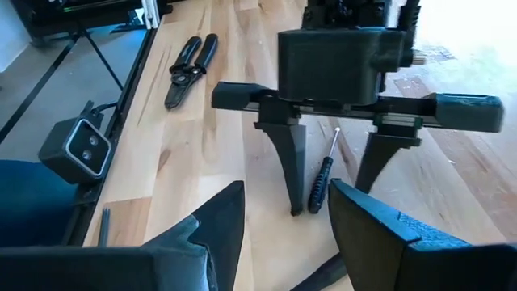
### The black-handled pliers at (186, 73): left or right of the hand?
left

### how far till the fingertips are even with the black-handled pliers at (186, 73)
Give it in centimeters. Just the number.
26.6

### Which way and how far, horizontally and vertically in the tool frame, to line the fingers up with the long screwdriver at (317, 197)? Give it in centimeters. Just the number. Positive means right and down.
(3.3, 5.8)

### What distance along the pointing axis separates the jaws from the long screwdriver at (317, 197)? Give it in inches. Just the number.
3.5

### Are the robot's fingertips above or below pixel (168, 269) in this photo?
above

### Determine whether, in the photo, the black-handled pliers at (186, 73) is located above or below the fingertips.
above

